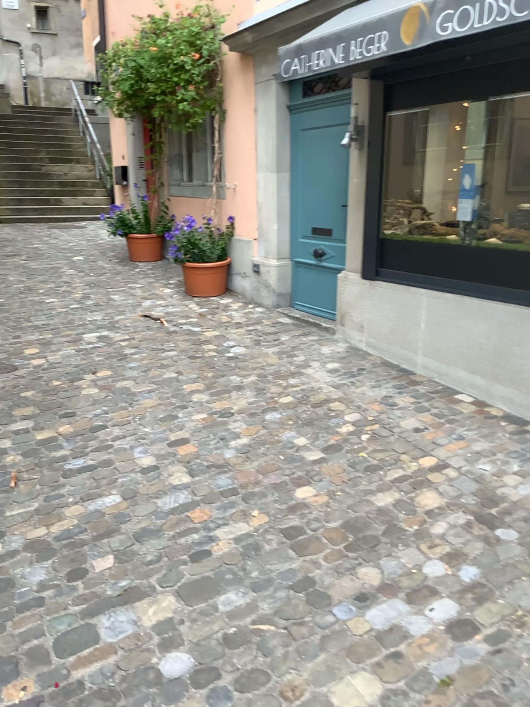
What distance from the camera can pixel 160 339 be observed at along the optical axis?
469 cm

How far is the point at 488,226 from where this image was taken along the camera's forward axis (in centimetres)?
384

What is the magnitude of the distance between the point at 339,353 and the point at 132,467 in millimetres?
2037

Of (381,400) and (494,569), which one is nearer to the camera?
(494,569)

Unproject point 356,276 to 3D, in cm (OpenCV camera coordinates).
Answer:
(71, -54, 451)

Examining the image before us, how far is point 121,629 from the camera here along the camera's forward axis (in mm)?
1938

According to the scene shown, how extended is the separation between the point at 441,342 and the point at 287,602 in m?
2.31

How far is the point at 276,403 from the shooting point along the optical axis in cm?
359

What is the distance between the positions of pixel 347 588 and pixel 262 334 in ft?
9.71

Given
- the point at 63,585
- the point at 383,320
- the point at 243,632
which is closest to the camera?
the point at 243,632

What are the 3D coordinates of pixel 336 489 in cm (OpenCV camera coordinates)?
(34, 66, 272)

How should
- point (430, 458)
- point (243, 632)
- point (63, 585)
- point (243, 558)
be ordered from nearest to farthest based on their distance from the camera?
1. point (243, 632)
2. point (63, 585)
3. point (243, 558)
4. point (430, 458)

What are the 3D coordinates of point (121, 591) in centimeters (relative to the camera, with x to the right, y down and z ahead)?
(-51, 88, 211)

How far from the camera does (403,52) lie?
2980mm

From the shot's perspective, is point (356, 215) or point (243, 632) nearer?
point (243, 632)

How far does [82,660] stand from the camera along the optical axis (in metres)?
1.82

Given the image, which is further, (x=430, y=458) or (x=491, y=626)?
(x=430, y=458)

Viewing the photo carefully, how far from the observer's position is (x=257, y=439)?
10.4ft

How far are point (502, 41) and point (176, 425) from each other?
2500 millimetres

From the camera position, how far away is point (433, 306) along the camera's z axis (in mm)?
3904

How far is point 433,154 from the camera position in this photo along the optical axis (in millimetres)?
4250

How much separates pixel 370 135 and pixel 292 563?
313 centimetres

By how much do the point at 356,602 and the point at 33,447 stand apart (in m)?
1.87
